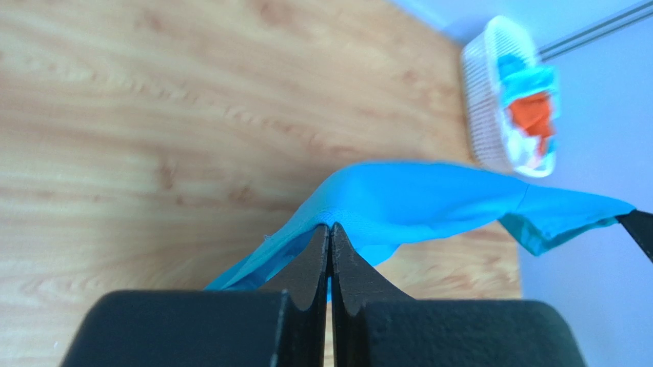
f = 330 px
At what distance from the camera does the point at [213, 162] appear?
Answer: 398 mm
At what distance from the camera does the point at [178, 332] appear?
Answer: 31 mm
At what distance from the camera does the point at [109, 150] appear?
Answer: 338 mm
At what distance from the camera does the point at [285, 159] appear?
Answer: 458 mm
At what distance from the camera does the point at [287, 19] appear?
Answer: 502 mm
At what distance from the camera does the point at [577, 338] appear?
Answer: 694 mm
